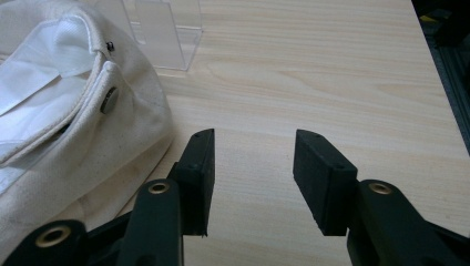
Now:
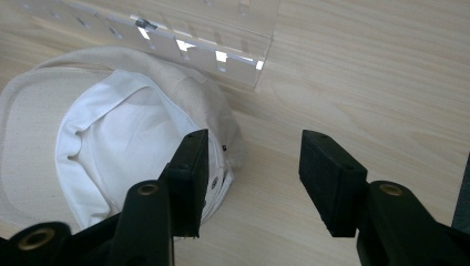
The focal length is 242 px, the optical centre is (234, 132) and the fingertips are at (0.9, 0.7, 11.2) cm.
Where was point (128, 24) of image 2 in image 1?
out of view
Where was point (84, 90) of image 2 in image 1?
out of view
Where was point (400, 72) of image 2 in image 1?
[339, 38]
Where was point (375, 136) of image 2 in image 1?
[336, 95]
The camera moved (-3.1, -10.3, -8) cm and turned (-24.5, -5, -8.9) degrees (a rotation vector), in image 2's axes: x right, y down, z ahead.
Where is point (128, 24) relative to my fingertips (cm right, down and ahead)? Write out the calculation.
In image 1: out of view, so can't triangulate
Depth by eye: about 21.0 cm
Right of the camera: about -9.3 cm
Down from the camera: about -9.5 cm
From the fingertips = (right, down, depth) - fingertips = (-9.3, -9.5, 21.0) - (0.9, 0.7, 11.2) = (-10.2, -10.2, 9.8) cm
Between the fingers? no
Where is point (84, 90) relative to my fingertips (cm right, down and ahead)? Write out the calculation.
In image 1: out of view, so can't triangulate
Depth by eye: about 25.2 cm
Right of the camera: about -15.8 cm
Down from the camera: about -4.5 cm
From the fingertips = (right, down, depth) - fingertips = (-15.8, -4.5, 25.2) - (0.9, 0.7, 11.2) = (-16.7, -5.2, 14.0) cm
Between the fingers? no
